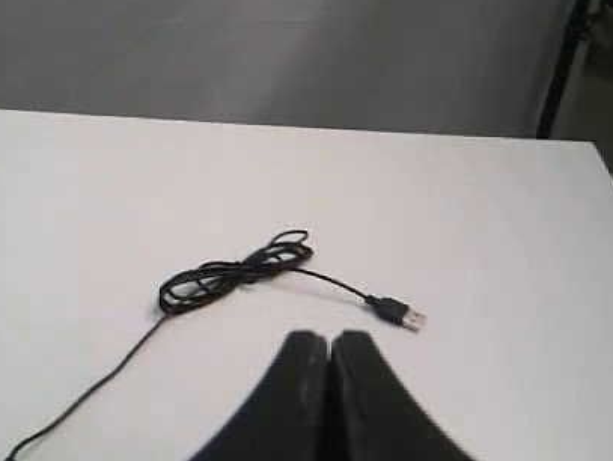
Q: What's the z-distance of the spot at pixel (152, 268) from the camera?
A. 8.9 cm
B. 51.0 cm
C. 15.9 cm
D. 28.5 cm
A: B.
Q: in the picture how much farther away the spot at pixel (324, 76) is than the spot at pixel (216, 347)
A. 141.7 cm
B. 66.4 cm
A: B.
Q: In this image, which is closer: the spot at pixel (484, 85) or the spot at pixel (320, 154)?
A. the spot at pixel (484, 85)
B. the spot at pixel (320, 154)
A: B.
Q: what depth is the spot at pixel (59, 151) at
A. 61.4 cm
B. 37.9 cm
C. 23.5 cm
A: A.
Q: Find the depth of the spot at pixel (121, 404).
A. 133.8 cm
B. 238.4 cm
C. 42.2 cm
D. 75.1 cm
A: C.
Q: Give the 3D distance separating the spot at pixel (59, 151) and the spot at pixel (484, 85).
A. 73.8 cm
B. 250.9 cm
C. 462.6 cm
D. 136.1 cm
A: A.
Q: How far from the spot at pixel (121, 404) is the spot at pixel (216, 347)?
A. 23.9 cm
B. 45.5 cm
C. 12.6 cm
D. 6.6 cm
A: D.
